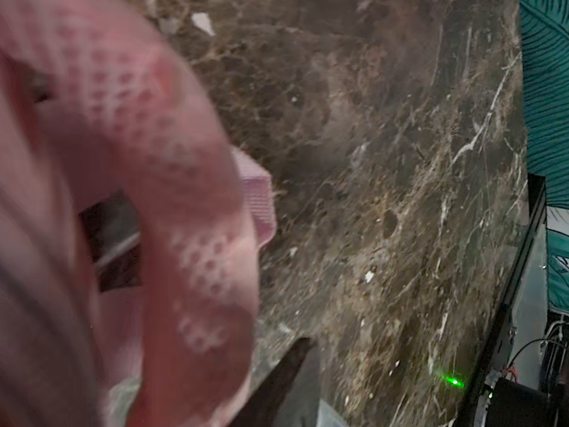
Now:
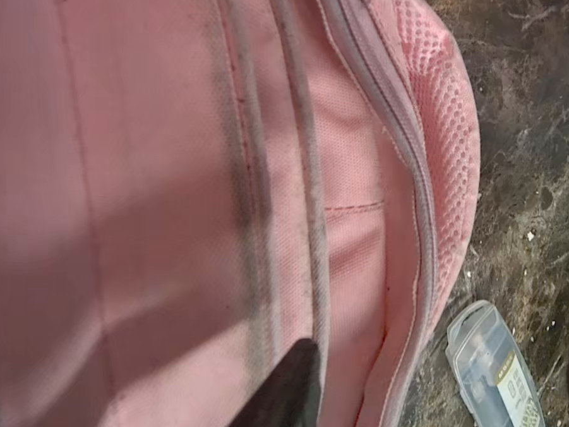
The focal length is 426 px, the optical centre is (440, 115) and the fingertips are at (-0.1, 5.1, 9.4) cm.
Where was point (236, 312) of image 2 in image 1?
out of view
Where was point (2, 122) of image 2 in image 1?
out of view
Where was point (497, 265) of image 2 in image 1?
[324, 331]
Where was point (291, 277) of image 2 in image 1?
out of view
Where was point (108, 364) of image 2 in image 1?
out of view
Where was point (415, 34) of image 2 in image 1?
[64, 57]
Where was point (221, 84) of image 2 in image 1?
out of view
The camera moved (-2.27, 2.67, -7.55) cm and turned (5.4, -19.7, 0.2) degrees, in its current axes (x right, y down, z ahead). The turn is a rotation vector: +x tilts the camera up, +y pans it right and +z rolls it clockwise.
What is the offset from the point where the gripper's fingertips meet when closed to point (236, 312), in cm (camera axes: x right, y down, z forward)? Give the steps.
In image 1: out of view, so can't triangulate
Estimated depth ≈ 10.4 cm
Right of the camera ≈ -5.0 cm
Down from the camera ≈ 4.5 cm
Offset = (right, down, depth) - fingertips = (-5.0, 4.5, 10.4) - (-0.1, 5.1, 9.4) = (-4.9, -0.6, 1.0) cm
Between the fingers? maybe
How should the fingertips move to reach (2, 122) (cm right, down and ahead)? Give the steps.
In image 1: out of view, so can't triangulate
Estimated depth ≈ 7.4 cm
Right of the camera = (x - centre x) · depth / focal length = (2 - 440) · 7.4 / 426 = -7.6 cm
Down from the camera = (y - centre y) · depth / focal length = (122 - 115) · 7.4 / 426 = 0.1 cm
Offset = (right, down, depth) - fingertips = (-7.6, 0.1, 7.4) - (-0.1, 5.1, 9.4) = (-7.5, -5.0, -2.0) cm
Between the fingers? no
